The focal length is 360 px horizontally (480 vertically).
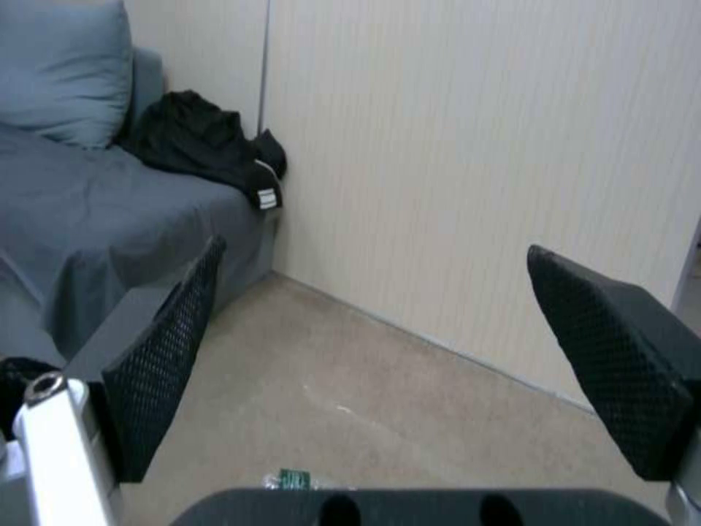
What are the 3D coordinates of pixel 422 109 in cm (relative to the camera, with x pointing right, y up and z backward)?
(21.8, 36.0, -109.3)

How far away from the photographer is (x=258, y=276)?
4.270 feet

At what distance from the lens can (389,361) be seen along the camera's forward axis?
1.065 meters

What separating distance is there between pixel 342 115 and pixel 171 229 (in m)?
0.616

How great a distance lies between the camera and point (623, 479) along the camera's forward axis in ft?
2.755

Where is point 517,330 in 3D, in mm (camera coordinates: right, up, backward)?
(507, -148, -1089)

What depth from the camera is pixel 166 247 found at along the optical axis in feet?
2.617

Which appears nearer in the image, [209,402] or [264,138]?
[209,402]

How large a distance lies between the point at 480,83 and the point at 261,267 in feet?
2.797

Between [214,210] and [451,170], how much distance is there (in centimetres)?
69.3

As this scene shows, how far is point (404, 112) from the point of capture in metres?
1.113

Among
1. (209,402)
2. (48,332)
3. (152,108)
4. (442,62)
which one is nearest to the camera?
(48,332)

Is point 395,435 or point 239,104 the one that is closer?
point 395,435

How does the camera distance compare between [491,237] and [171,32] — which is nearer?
[491,237]

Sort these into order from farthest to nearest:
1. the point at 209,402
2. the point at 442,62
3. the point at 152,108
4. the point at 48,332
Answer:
the point at 152,108 > the point at 442,62 > the point at 209,402 > the point at 48,332

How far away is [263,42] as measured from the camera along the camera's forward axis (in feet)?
4.056

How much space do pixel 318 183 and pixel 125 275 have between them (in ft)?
2.253

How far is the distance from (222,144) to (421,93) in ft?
2.165

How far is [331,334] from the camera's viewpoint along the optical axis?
1.120 metres

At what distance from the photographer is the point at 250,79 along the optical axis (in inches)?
50.30

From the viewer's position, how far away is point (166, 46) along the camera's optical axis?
1.379m

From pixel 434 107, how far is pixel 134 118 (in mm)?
1066

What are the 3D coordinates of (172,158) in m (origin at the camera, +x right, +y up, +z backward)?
(-0.555, 0.250, -1.107)
